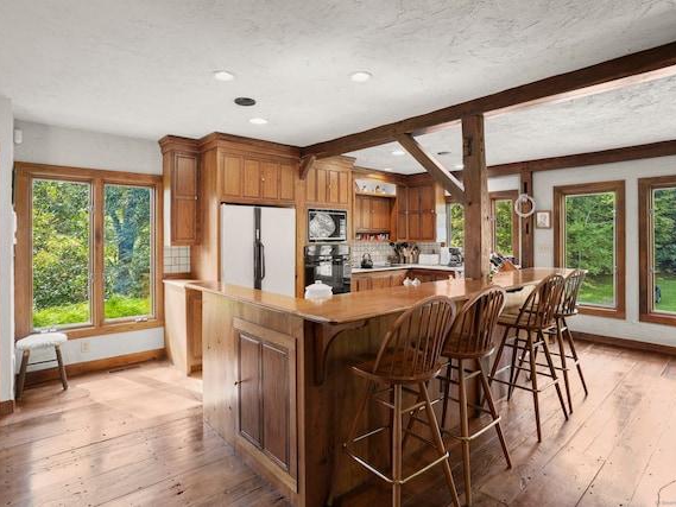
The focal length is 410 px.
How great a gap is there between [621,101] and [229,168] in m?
3.71

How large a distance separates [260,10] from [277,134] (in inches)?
94.6

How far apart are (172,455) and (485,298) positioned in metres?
2.18

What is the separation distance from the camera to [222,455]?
103 inches

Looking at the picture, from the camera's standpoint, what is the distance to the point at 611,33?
7.50ft

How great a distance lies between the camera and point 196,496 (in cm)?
217

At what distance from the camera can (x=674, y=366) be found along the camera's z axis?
439 cm

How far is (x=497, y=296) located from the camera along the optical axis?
2.36 m

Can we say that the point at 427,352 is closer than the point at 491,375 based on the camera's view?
Yes

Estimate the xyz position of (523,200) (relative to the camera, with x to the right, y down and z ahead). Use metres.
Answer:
(2.70, -0.78, 5.94)

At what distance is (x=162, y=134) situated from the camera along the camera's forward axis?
4388 millimetres

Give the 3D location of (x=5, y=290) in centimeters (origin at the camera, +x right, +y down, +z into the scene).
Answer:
(-269, 30, 330)

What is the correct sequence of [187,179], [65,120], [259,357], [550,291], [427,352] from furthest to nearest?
[187,179], [65,120], [550,291], [259,357], [427,352]

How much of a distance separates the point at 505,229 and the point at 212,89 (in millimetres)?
4944

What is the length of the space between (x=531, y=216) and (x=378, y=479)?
4.80m

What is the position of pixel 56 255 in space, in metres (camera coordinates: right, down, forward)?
(-2.90, 0.02, 4.21)

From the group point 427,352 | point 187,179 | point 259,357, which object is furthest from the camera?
point 187,179

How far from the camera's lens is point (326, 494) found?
2.12 meters

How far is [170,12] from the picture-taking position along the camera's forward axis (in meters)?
2.05

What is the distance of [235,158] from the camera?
14.7 ft

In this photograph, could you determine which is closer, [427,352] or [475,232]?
[427,352]

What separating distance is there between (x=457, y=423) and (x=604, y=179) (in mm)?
4116

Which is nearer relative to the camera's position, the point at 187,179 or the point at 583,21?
the point at 583,21
